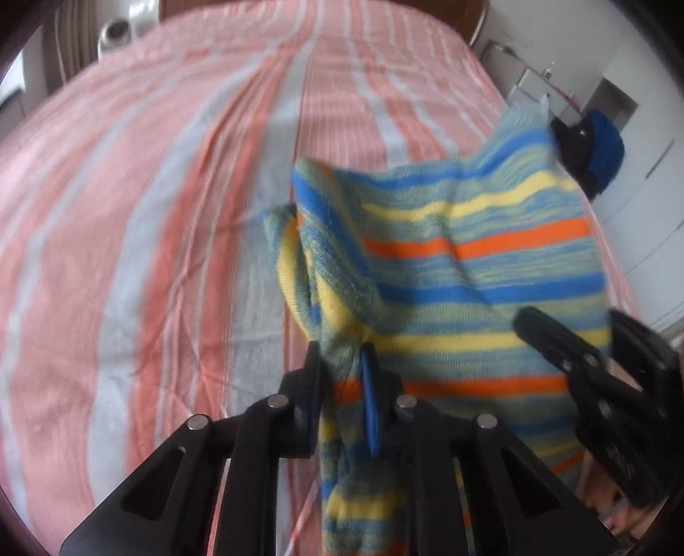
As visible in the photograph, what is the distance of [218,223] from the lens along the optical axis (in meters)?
0.137

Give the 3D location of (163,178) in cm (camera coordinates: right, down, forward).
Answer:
(-12.1, -7.2, 14.3)

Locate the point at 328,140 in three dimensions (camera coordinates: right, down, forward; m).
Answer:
(-0.009, -0.123, 0.204)

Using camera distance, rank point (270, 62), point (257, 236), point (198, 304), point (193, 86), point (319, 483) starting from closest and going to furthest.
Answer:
point (319, 483)
point (198, 304)
point (257, 236)
point (193, 86)
point (270, 62)

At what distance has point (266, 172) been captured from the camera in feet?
0.542

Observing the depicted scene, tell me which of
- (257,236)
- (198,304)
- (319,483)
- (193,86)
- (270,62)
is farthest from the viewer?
(270,62)

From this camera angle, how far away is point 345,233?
4.67 inches

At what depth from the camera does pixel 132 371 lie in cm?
8.9

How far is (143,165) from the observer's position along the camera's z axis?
0.144 metres

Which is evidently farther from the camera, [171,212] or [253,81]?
[253,81]

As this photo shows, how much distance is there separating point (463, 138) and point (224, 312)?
0.355 m

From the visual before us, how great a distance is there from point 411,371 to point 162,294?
127 mm

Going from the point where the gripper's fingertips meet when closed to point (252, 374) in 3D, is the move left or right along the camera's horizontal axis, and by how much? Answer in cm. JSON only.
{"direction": "left", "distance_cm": 3.7}

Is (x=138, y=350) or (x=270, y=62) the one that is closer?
(x=138, y=350)

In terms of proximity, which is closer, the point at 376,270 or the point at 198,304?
the point at 198,304

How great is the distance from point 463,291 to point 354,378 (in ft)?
0.253

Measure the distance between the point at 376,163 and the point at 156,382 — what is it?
212 millimetres

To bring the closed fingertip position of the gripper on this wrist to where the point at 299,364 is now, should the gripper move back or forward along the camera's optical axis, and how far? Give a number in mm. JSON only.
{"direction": "back", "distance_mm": 20}

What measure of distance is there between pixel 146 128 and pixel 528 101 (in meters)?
1.737

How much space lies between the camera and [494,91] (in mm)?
781

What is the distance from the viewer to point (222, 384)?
0.324 feet

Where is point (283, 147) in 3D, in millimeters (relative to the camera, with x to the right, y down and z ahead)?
(-44, -105, 184)

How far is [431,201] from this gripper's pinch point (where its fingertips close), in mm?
114

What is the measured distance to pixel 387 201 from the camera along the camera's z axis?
165 millimetres

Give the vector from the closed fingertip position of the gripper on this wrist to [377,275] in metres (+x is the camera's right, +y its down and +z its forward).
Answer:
(0.020, -0.039, 0.006)

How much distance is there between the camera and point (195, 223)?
0.133m

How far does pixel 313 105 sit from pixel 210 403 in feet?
0.925
